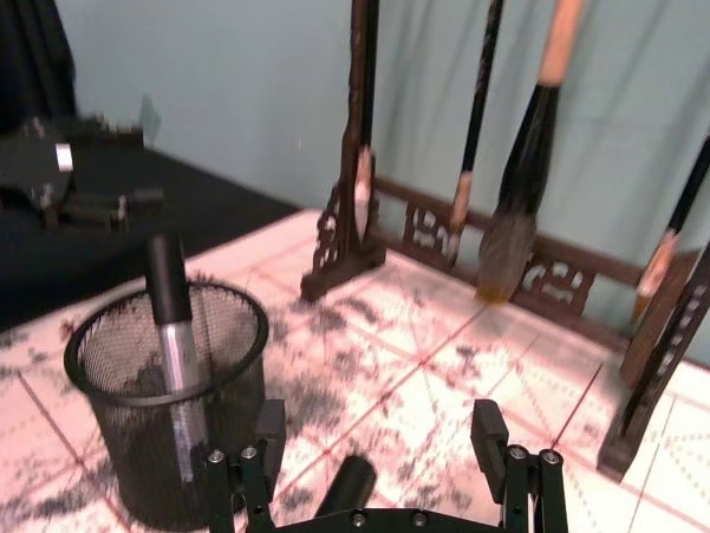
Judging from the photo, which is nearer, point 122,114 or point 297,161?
point 297,161

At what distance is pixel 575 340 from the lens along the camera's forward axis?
1.211 feet

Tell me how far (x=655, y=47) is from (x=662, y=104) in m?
0.038

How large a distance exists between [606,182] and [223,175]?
1.618ft

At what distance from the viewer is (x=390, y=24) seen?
424 millimetres

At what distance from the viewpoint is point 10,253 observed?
0.456 meters

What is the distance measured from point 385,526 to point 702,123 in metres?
0.343

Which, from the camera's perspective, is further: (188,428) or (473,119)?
(473,119)

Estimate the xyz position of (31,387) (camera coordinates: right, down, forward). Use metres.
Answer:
(-0.216, 0.081, 0.309)

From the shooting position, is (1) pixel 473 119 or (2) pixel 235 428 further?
(1) pixel 473 119

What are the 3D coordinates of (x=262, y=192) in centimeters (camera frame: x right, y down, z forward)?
(-12.1, -9.8, 61.4)

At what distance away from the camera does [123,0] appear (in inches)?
25.74

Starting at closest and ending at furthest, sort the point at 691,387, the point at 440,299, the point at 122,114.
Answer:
the point at 691,387
the point at 440,299
the point at 122,114

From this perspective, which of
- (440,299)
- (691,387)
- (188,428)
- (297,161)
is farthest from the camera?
(297,161)

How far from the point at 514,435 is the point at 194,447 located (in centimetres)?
19.2

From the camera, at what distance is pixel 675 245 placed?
0.777 feet

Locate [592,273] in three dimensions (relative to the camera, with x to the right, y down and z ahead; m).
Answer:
(0.144, 0.004, 0.280)

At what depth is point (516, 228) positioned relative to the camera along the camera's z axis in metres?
0.275

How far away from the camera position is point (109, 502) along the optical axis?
0.243 meters

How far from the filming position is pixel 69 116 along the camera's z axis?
0.831m

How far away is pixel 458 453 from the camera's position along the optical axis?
0.276 m

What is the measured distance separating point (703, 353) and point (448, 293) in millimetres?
202

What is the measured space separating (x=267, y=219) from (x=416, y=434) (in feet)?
1.094
